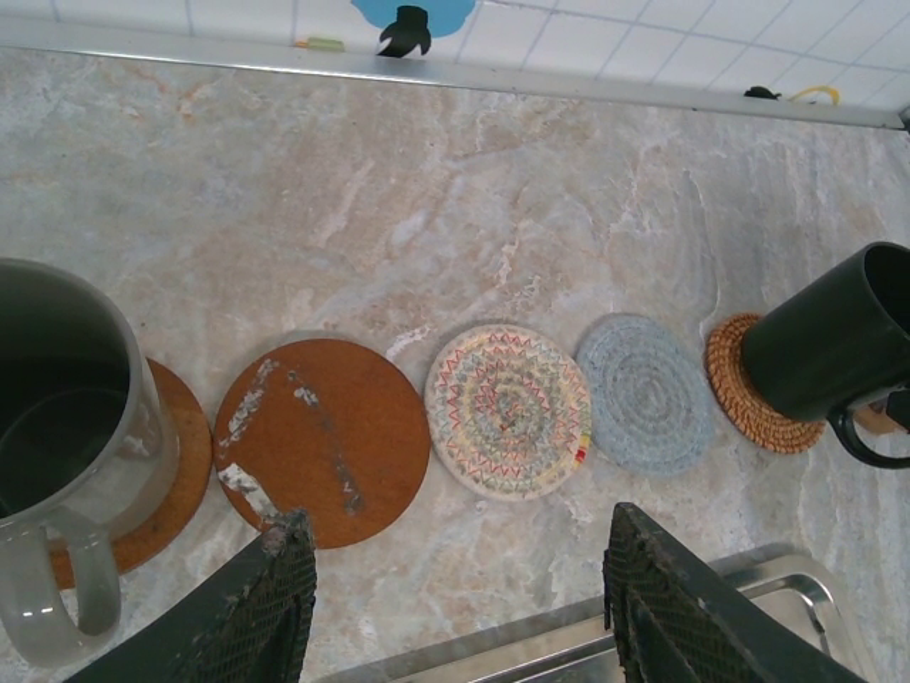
Of the two objects the grey cup and the woven coaster at (740, 384), which is at the greater distance from the gripper's fingertips?

the woven coaster

Imagine someone sliding the blue coaster at (647, 392) over to the brown coaster at (324, 441). Right or left, in the image?

left

Along the horizontal axis of the image, is the grey cup left or right of the patterned coaster at (508, 410)?

left

From where the camera sits, is the grey cup farther or closer than the blue coaster at (647, 392)?

closer

